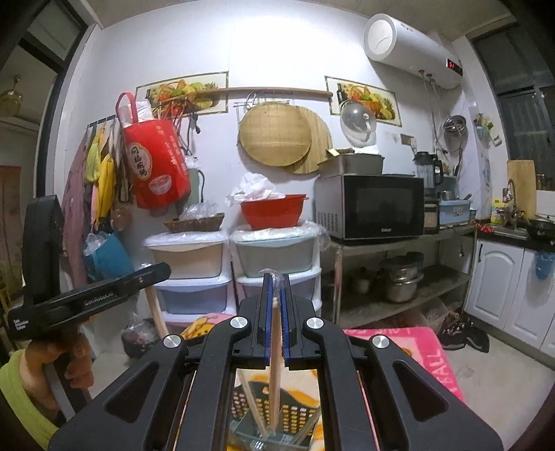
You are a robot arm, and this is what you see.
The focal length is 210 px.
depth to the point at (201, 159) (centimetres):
102.2
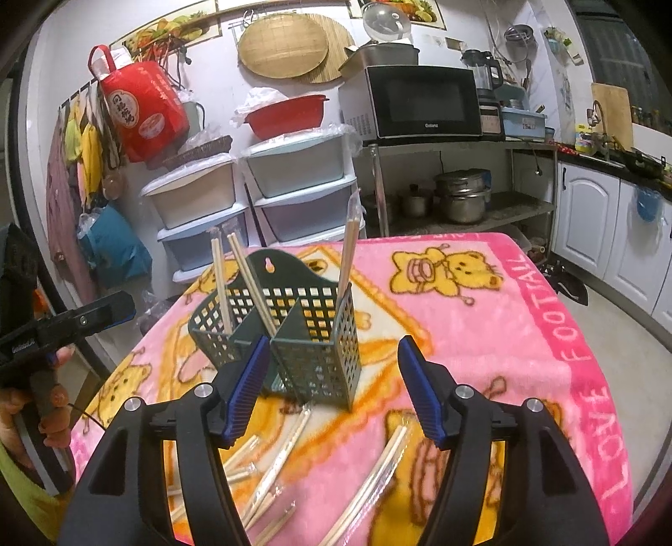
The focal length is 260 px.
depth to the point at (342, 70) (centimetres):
80.3
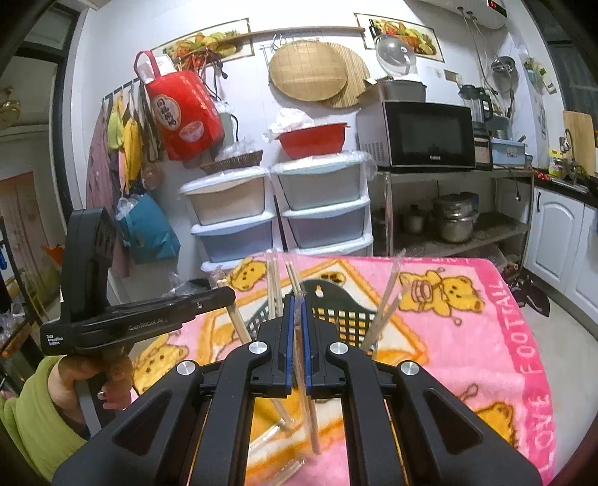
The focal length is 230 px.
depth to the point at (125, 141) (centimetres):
82.9
